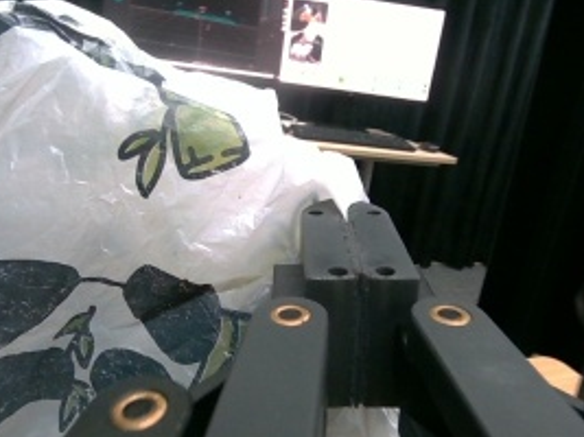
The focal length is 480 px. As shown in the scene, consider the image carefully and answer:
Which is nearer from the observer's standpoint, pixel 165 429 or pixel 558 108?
pixel 165 429

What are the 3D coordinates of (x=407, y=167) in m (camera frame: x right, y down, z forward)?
(0.556, -0.247, 2.271)

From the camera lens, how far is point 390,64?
1.757 metres

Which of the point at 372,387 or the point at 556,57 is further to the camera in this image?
the point at 556,57

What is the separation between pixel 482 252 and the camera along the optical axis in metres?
2.610

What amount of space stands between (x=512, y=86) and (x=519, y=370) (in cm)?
259.3

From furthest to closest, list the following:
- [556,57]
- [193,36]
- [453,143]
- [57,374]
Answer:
[453,143] > [193,36] > [556,57] > [57,374]

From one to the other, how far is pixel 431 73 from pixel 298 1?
560mm

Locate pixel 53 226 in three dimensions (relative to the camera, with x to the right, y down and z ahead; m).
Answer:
(-0.057, 0.002, 0.114)

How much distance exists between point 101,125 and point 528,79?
8.609 feet

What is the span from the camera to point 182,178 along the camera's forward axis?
0.119 meters

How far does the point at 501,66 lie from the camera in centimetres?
226.2

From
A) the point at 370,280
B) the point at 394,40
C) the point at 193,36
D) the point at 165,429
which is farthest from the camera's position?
the point at 394,40

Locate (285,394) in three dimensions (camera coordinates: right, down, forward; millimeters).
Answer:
(-1, 21, 57)

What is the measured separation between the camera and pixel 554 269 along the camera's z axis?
1439 mm

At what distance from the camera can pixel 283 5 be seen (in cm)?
167.0

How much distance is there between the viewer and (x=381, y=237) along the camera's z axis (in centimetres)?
9.5

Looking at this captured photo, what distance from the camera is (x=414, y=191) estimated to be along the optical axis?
7.648 feet

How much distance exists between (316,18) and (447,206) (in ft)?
3.954

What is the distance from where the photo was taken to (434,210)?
7.869 feet

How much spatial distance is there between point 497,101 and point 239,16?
1383 mm

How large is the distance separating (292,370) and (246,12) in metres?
1.746

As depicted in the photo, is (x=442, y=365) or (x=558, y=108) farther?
(x=558, y=108)
